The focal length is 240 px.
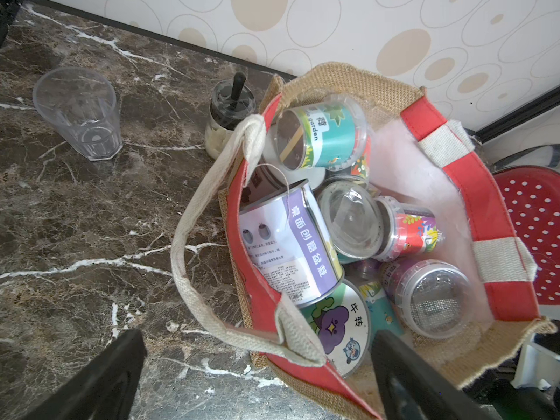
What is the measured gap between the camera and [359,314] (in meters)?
0.222

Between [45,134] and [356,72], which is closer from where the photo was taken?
[356,72]

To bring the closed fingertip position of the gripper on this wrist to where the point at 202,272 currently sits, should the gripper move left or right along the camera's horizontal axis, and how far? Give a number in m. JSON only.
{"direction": "left", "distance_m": 0.106}

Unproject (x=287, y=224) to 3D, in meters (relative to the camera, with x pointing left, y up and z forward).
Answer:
(-0.005, -0.010, 0.177)

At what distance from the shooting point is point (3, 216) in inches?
10.39

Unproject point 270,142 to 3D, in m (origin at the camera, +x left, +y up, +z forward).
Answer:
(0.011, 0.066, 0.249)

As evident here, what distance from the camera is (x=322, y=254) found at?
18.8 centimetres

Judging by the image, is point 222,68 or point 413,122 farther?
point 222,68

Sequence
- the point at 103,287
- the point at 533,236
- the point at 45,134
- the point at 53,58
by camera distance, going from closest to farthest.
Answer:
the point at 103,287 < the point at 45,134 < the point at 53,58 < the point at 533,236

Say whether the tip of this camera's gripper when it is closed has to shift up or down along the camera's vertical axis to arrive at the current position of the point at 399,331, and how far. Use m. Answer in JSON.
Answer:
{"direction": "down", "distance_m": 0.063}

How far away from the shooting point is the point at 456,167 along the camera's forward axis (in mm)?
271

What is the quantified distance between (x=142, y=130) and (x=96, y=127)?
3.88 inches

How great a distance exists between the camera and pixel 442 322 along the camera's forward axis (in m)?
0.242

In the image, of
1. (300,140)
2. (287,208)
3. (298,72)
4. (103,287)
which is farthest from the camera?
(298,72)

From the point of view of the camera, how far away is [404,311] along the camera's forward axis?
23.6cm

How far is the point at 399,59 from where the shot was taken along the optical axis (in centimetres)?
56.4

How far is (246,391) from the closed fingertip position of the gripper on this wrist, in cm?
29.1

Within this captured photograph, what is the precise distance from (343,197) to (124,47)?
1.496ft

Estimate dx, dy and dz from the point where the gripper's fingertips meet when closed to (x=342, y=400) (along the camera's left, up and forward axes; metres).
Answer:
(-0.044, -0.052, 0.043)

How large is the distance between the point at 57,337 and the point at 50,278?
0.221 feet

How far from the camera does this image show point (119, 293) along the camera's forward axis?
29.1 cm

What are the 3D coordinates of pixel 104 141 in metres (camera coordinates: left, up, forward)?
(0.241, 0.087, 0.299)

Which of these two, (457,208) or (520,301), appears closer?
(520,301)

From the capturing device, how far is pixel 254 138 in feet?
0.520

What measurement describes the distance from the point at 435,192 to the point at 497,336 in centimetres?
14.5

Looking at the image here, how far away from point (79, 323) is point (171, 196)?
0.190m

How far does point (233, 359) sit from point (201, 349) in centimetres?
4.7
